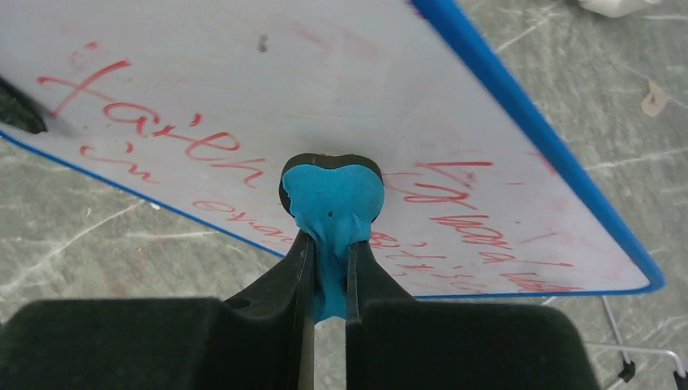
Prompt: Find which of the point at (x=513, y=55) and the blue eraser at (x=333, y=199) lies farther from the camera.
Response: the point at (x=513, y=55)

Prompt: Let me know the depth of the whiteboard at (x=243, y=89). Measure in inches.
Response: 4.5 inches

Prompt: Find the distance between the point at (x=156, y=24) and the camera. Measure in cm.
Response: 10.0 centimetres

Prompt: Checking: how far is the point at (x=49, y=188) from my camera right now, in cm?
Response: 25.8 centimetres

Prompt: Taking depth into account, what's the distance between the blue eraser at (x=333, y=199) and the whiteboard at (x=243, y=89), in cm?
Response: 4.7 centimetres

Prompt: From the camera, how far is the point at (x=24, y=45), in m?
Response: 0.114 metres

